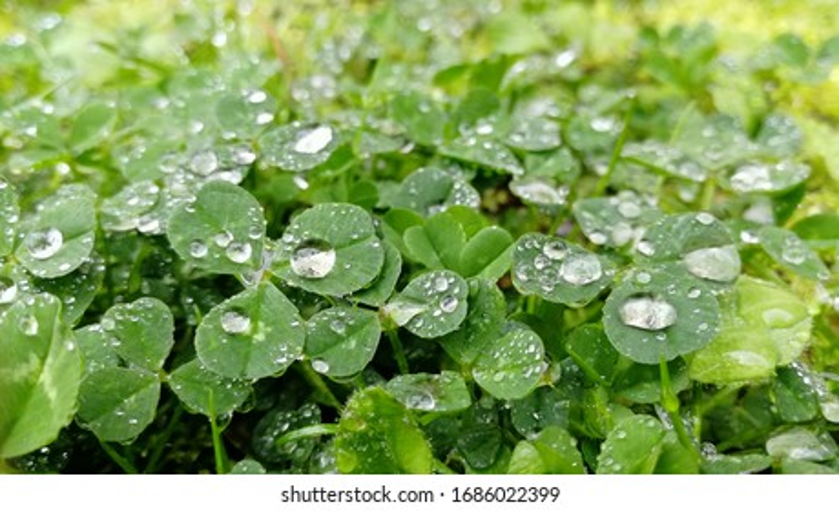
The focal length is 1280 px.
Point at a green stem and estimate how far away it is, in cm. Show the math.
Position in the image: (673, 411)
Opposite edges: (659, 364), (697, 458)
Apparent span = sqrt((697 - 659)^2 + (458 - 364)^2) = 101 px
Actual span ≈ 1.1 cm
Distance from the camera = focal length * actual span / apparent span = 1280 * 1.1 / 101 = 13.9 cm
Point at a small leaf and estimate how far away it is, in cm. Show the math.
Position in the image: (661, 314)
Opposite edges: (604, 320), (719, 307)
Apparent span = sqrt((719 - 604)^2 + (320 - 307)^2) = 116 px
Actual span ≈ 1.3 cm
Distance from the camera = focal length * actual span / apparent span = 1280 * 1.3 / 116 = 14.3 cm
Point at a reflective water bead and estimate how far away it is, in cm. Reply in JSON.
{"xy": [648, 312], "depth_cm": 14.5}
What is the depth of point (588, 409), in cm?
14.4
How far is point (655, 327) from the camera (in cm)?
14.4
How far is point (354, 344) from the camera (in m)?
0.14
